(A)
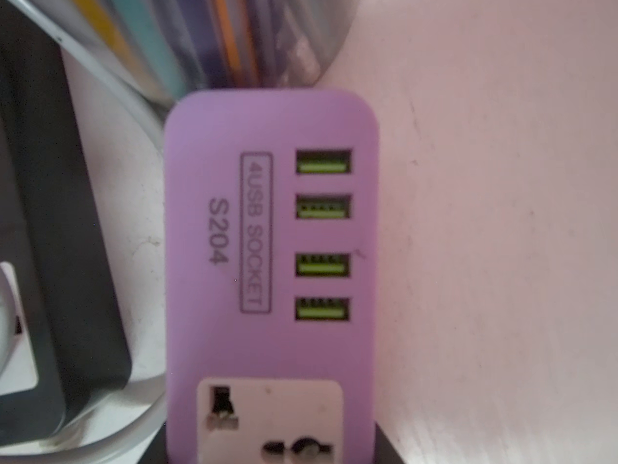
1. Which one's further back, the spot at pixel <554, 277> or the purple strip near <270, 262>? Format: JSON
{"answer": "spot at pixel <554, 277>"}
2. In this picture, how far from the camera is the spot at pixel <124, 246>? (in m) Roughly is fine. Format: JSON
{"answer_m": 0.11}
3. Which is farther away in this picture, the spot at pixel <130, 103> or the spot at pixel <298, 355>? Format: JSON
{"answer": "spot at pixel <130, 103>"}
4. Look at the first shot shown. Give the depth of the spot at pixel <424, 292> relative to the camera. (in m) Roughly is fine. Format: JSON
{"answer_m": 0.11}
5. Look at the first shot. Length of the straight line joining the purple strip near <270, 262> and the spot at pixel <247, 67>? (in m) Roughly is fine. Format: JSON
{"answer_m": 0.05}
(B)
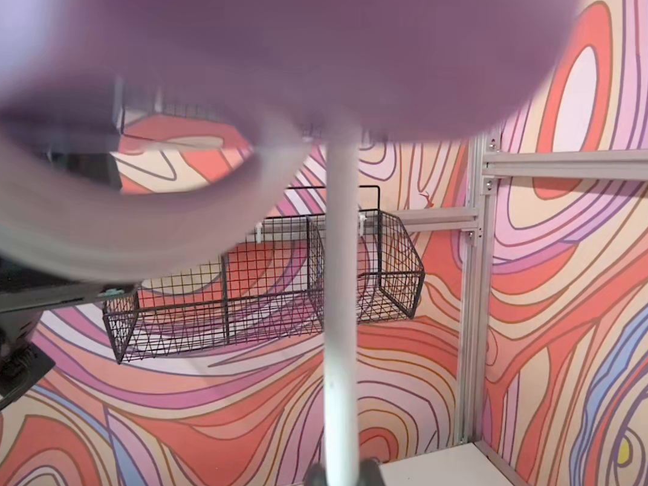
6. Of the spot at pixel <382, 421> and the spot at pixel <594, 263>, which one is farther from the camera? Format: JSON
{"answer": "spot at pixel <382, 421>"}
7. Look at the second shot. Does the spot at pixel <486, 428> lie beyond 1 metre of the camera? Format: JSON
{"answer": false}
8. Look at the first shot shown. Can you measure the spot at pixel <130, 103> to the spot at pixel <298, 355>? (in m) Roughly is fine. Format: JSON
{"answer_m": 0.09}
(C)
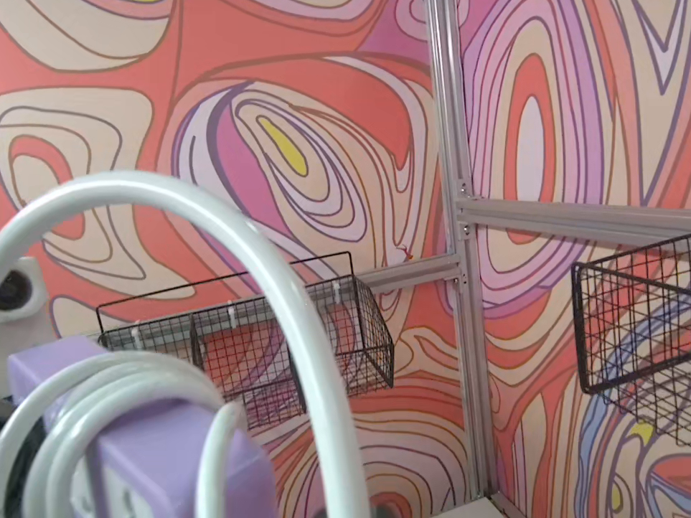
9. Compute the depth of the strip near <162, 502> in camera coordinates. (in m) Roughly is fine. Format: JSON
{"answer_m": 0.13}
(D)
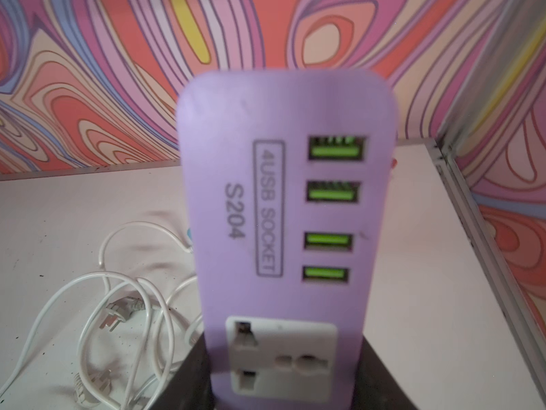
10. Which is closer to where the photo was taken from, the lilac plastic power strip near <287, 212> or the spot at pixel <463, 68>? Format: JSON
{"answer": "lilac plastic power strip near <287, 212>"}
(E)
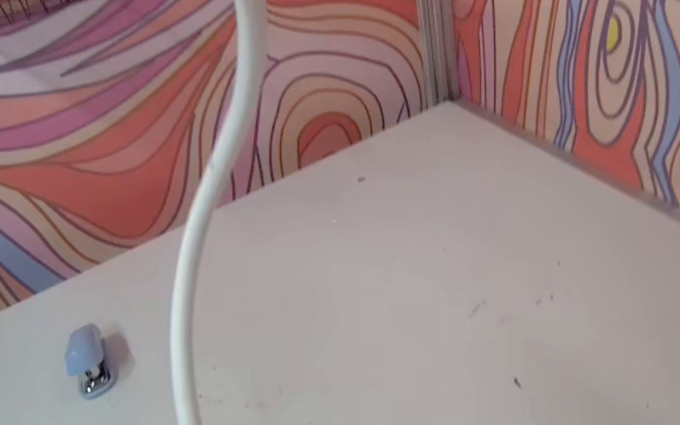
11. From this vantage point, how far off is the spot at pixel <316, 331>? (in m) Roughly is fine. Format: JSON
{"answer_m": 0.50}
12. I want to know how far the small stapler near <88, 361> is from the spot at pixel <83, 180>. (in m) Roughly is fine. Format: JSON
{"answer_m": 0.24}
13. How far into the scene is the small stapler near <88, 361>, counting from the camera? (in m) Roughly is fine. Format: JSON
{"answer_m": 0.48}
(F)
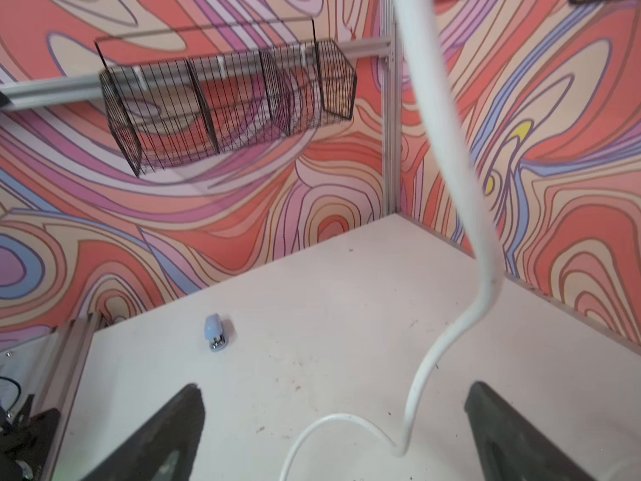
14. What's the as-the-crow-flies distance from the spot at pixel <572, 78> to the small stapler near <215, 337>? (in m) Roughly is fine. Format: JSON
{"answer_m": 0.63}
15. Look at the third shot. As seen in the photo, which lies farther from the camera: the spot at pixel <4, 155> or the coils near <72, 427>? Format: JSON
{"answer": "spot at pixel <4, 155>"}
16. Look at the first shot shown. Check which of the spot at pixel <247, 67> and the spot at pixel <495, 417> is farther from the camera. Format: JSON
{"answer": "spot at pixel <495, 417>"}
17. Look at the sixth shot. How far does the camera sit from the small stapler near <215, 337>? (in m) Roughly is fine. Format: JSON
{"answer_m": 0.46}
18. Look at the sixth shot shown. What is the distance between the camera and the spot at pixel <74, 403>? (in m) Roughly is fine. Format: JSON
{"answer_m": 0.43}
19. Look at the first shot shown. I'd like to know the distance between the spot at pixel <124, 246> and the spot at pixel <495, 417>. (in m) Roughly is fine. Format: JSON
{"answer_m": 0.13}
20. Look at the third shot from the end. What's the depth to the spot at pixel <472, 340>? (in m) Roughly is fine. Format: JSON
{"answer_m": 0.28}
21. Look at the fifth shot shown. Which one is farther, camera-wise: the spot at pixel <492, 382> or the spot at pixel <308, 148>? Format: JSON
{"answer": "spot at pixel <308, 148>"}
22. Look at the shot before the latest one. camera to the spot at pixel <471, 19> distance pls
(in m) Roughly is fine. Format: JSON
{"answer_m": 0.72}
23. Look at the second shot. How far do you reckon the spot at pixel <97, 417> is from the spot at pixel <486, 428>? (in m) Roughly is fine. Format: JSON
{"answer_m": 0.63}
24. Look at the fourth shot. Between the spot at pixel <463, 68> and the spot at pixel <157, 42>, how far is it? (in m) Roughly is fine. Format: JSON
{"answer_m": 0.51}
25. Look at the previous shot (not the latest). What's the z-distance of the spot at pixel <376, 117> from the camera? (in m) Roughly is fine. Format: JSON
{"answer_m": 0.79}
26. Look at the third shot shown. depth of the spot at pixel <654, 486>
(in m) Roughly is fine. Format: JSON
{"answer_m": 0.52}
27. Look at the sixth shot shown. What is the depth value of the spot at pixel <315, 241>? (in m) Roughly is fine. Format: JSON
{"answer_m": 0.76}
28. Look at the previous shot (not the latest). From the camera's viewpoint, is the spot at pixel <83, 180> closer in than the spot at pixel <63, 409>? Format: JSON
{"answer": false}
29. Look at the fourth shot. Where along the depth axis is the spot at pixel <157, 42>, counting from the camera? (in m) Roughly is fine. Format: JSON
{"answer_m": 0.39}
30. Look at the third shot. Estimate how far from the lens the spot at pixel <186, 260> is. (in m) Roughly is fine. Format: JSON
{"answer_m": 0.68}
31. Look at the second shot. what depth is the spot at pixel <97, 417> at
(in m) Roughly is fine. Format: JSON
{"answer_m": 0.59}
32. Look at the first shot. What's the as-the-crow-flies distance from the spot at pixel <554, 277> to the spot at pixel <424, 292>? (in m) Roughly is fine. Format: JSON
{"answer_m": 0.04}
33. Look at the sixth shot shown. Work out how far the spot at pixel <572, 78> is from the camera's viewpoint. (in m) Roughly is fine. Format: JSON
{"answer_m": 0.38}
